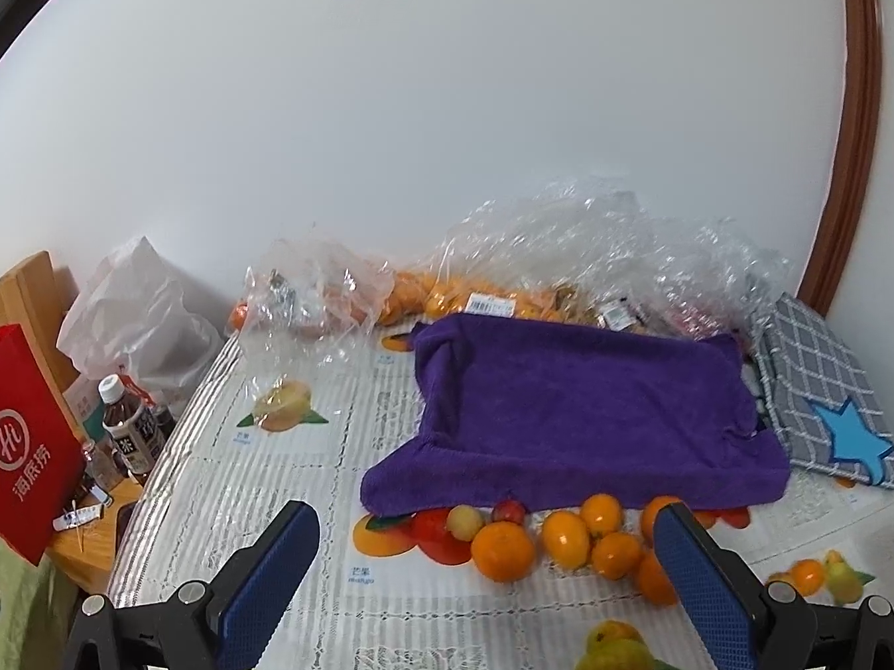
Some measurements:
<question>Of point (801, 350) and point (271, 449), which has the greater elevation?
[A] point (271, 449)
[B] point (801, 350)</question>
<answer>[B]</answer>
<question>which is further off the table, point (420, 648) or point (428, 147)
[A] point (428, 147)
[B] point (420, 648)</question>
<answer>[A]</answer>
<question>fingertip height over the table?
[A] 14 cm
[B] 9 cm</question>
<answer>[A]</answer>
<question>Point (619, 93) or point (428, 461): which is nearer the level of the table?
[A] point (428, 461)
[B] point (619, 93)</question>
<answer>[A]</answer>
